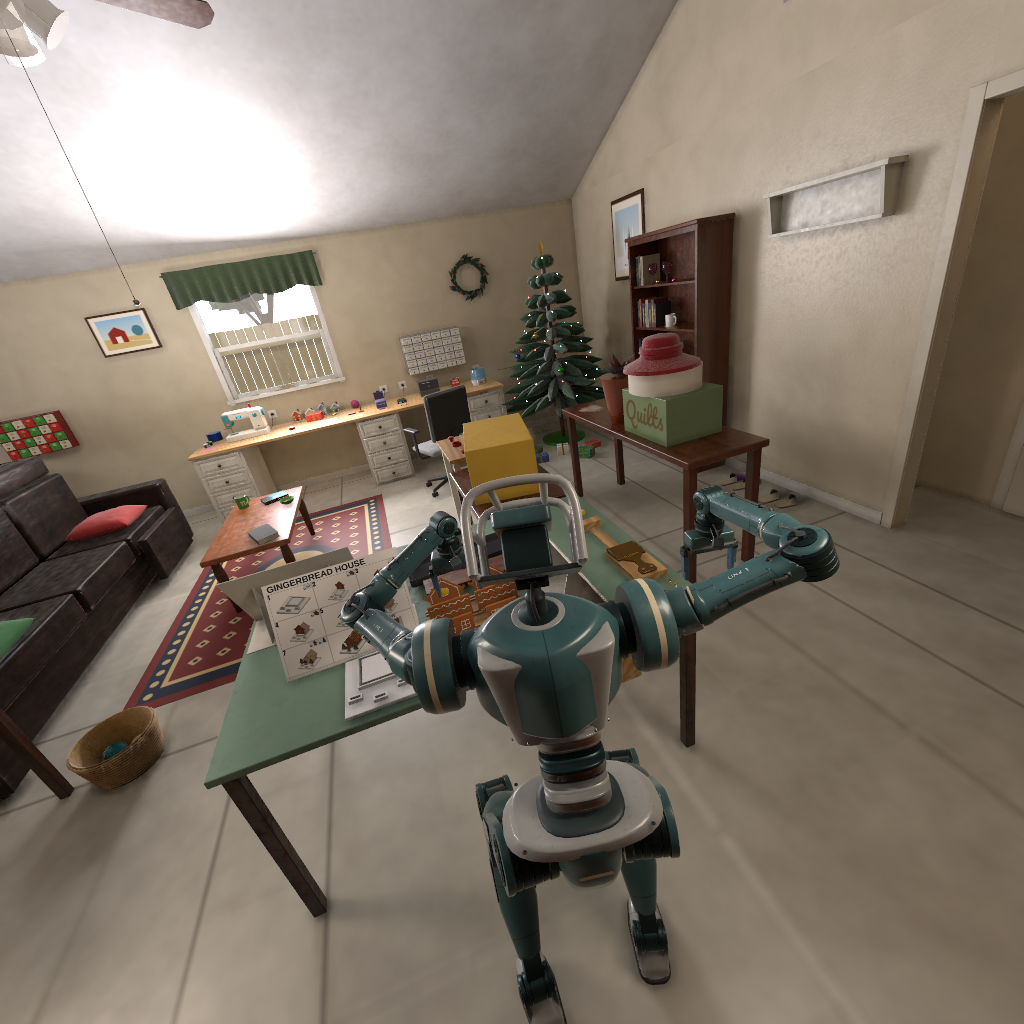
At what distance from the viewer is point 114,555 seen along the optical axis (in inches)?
128.91

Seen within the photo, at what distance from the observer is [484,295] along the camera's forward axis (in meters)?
5.27

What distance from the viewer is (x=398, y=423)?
4.81 m

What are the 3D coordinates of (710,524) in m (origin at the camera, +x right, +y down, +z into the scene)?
(0.485, 0.031, 1.127)

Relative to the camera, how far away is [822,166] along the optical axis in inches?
101.66

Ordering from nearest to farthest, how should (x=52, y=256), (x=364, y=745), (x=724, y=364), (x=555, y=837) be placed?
(x=555, y=837) → (x=364, y=745) → (x=724, y=364) → (x=52, y=256)

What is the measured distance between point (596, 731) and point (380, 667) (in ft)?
2.44

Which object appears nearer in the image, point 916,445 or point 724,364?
point 916,445

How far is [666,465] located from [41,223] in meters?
5.34

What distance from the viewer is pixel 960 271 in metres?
2.21

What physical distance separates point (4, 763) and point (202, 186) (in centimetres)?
396.6

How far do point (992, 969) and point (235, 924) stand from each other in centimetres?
211.6

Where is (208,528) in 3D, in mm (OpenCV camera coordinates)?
(-3109, 169, 4724)

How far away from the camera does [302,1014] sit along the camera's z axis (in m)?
1.27

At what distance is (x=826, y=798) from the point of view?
5.029ft

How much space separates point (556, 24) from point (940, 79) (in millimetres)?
2346

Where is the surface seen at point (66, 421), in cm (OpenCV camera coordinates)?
(-435.1, -88.4, 450.4)

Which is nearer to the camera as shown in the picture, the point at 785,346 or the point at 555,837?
the point at 555,837

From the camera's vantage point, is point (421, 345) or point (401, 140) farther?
point (421, 345)

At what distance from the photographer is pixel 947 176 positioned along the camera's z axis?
2.09 m

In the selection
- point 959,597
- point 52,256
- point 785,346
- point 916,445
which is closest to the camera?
point 959,597

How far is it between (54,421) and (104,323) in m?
1.05

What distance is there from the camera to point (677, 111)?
11.259 ft
